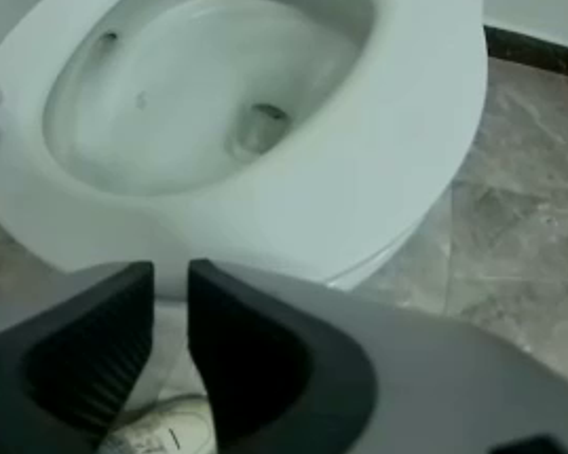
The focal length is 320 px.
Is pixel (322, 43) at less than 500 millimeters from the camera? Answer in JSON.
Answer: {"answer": true}
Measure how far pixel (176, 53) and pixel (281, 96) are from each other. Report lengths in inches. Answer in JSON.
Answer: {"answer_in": 6.9}
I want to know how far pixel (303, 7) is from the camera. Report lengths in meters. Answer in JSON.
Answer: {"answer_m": 0.334}
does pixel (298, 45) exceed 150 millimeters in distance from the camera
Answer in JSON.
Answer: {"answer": true}
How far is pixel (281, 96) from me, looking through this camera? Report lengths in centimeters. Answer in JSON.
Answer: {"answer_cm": 45.3}
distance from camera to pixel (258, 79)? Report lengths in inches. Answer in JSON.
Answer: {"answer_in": 17.0}
